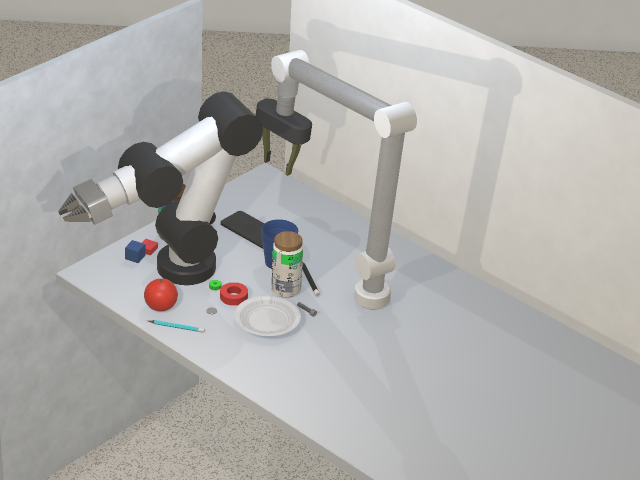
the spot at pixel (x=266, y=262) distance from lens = 13 ft
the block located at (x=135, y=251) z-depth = 13 ft
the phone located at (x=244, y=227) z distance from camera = 13 ft
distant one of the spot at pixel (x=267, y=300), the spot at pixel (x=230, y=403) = the spot at pixel (x=230, y=403)
